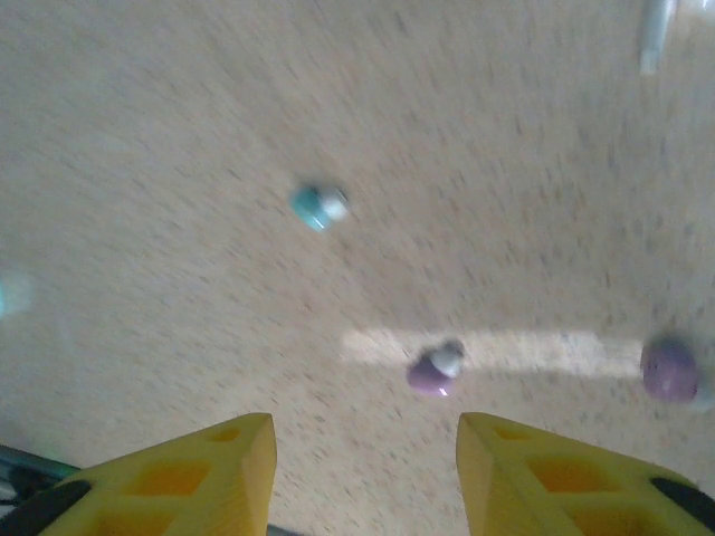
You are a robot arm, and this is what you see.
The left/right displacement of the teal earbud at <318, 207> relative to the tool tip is 0.02m to the left.
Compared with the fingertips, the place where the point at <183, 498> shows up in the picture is lower.
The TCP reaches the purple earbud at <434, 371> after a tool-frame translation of 0.03m to the right, 0.06m down and 0.09m forward.
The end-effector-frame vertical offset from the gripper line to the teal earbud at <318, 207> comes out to 0.01m up.
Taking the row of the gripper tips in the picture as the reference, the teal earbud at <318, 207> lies above it.
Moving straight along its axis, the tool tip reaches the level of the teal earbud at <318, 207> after 0.13m.
